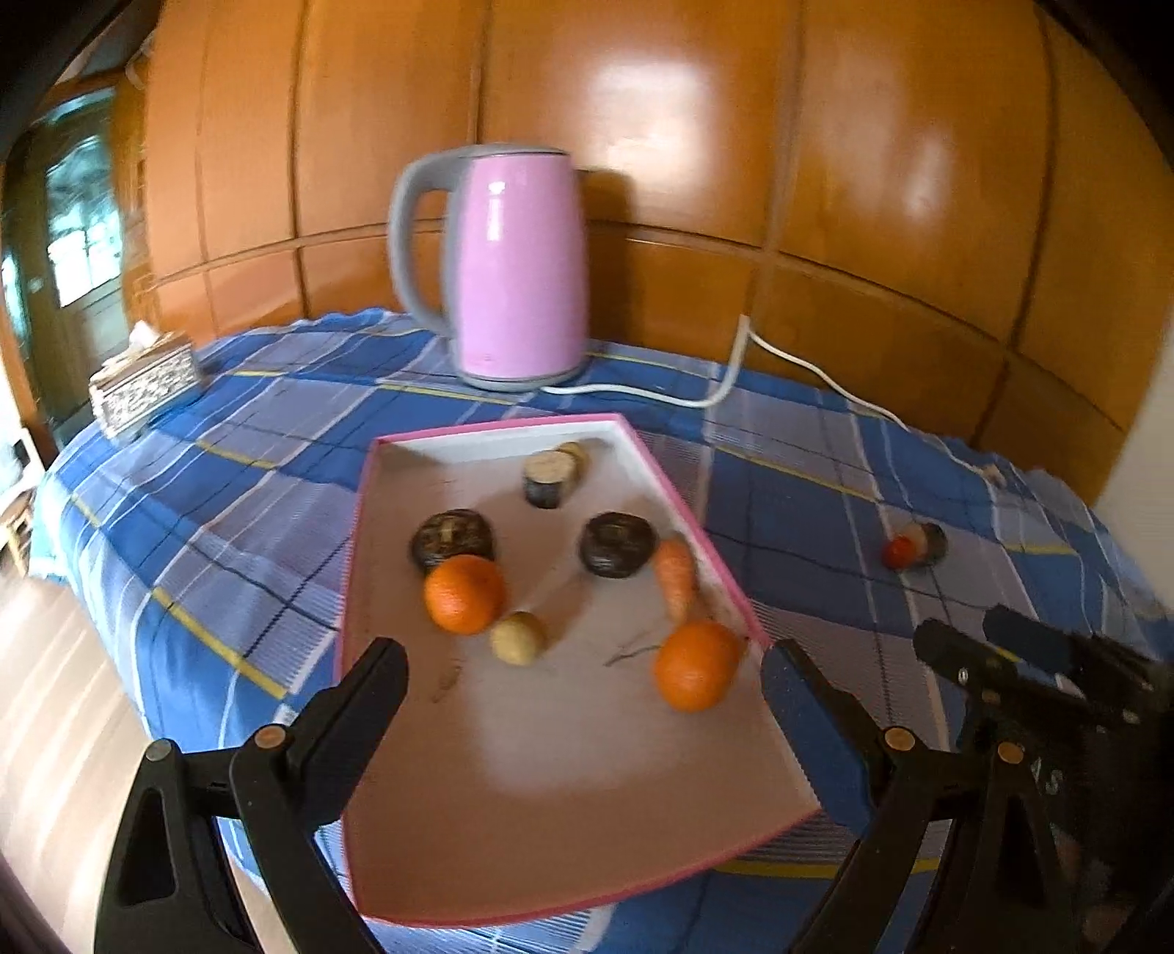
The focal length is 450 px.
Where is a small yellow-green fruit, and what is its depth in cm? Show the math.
Position in the image: (519, 637)
Edge pixels: (504, 618), (533, 661)
Apparent size = √((533 − 504)² + (661 − 618)²) = 52 px
Physical size ≈ 2.3 cm
Distance from the camera = focal length × physical size / apparent size = 450 × 2.3 / 52 = 19.9 cm
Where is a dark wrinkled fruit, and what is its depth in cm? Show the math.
Position in the image: (617, 544)
Edge pixels: (580, 536), (651, 554)
Apparent size = √((651 − 580)² + (554 − 536)²) = 73 px
Physical size ≈ 3.9 cm
Distance from the camera = focal length × physical size / apparent size = 450 × 3.9 / 73 = 24.0 cm
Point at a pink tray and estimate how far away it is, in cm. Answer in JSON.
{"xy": [552, 787], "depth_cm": 15.8}
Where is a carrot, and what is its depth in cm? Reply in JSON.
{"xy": [674, 568], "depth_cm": 23.5}
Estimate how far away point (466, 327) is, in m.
0.39
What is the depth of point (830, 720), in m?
0.07
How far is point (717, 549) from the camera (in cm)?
27.8
